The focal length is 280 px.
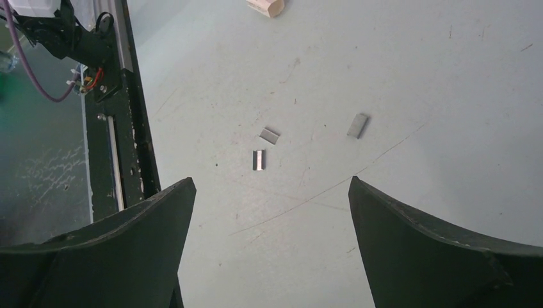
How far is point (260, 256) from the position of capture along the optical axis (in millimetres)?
327

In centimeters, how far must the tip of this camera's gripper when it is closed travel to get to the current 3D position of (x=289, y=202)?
18.3

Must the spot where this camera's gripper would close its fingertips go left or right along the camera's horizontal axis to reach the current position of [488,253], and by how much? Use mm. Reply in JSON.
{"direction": "right", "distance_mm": 46}

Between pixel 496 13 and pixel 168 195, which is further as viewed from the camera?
pixel 496 13

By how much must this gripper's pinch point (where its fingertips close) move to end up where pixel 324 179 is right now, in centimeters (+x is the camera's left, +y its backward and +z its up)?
(-5.9, -16.5, -1.2)

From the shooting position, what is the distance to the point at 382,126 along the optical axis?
0.300m

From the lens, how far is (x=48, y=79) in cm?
66.0

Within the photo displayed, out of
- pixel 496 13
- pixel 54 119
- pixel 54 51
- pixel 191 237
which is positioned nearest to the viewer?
pixel 496 13

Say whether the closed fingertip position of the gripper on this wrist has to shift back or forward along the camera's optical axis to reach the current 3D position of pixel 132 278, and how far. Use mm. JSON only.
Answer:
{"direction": "back", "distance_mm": 66}

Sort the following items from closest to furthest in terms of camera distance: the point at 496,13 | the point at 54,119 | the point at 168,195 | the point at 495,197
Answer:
the point at 168,195 → the point at 495,197 → the point at 496,13 → the point at 54,119

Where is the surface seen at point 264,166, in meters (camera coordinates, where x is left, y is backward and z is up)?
(0.012, -0.353, -0.016)

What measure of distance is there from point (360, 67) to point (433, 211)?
0.178 m

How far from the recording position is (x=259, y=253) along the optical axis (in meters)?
0.329

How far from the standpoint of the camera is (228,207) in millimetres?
362

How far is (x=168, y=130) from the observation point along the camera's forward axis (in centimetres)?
44.4

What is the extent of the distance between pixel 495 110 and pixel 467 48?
7.1 centimetres

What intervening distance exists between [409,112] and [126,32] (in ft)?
1.859

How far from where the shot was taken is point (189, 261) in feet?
1.209

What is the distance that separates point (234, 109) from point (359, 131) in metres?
0.180

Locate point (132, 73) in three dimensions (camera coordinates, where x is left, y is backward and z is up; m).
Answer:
(0.275, -0.536, 0.157)

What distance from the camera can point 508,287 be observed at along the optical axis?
5.2 cm

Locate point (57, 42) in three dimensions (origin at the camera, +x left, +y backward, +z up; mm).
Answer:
(368, -464, 190)

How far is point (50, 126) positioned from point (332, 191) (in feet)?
2.089

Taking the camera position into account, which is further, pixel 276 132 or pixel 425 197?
pixel 276 132

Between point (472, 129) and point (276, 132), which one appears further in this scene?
point (276, 132)

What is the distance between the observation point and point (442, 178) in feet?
0.870

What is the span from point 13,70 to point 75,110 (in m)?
0.388
